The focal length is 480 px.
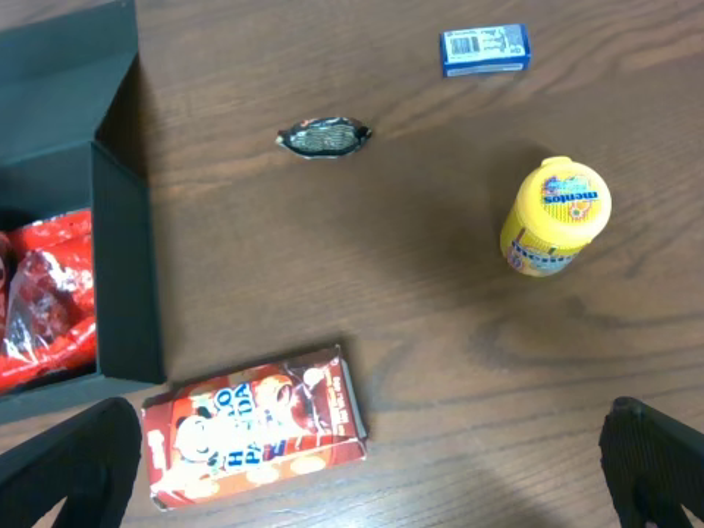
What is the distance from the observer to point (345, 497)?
0.336m

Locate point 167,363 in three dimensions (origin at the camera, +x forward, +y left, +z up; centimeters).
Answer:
(38.3, 14.6, -7.9)

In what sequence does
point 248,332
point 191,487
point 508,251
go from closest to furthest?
point 191,487 → point 508,251 → point 248,332

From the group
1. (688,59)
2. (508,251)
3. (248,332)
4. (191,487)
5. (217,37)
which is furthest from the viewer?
(217,37)

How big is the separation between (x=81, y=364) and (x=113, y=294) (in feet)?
0.188

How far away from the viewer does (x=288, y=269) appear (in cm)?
39.6

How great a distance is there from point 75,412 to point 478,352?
317mm

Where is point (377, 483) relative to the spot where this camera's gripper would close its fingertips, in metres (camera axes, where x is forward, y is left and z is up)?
(0.242, -0.015, -0.121)

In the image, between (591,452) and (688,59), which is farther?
(688,59)

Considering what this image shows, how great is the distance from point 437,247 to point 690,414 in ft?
0.707

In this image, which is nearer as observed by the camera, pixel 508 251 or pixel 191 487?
pixel 191 487

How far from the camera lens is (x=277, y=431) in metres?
0.313

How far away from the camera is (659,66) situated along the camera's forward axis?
415mm

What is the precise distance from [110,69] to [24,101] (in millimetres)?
79

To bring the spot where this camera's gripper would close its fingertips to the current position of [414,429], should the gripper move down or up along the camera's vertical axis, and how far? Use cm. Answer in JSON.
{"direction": "down", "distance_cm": 8.6}

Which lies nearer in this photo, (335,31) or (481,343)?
(481,343)

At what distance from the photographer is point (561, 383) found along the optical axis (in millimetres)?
342

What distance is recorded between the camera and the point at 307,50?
0.468 meters

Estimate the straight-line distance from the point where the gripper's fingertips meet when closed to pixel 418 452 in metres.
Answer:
0.268

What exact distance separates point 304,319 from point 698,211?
328 mm

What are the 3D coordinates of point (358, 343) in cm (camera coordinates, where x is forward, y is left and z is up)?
(37.0, -0.6, -6.2)

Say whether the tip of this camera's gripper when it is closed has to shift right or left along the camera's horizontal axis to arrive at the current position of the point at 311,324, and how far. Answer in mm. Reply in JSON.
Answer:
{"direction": "left", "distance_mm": 35}

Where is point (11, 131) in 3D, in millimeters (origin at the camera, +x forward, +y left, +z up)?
(388, 274, 107)

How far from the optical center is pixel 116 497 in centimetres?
8.7

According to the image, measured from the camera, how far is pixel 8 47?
0.516m

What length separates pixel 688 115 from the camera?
0.397m

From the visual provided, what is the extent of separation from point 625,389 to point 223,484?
11.32 inches
